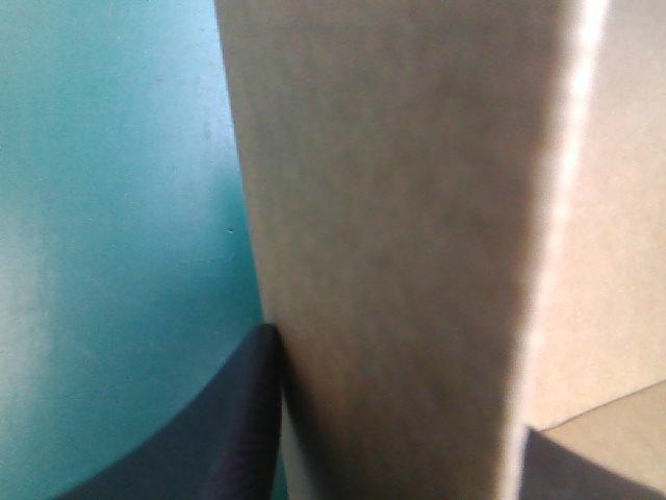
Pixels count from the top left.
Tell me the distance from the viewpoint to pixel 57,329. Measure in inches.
9.1 in

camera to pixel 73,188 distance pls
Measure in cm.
23.4 cm

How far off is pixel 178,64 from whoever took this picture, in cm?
24.8 cm

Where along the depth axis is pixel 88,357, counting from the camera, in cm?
23.3 cm

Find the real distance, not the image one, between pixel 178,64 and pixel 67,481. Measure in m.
0.196 m

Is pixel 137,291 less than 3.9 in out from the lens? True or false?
False

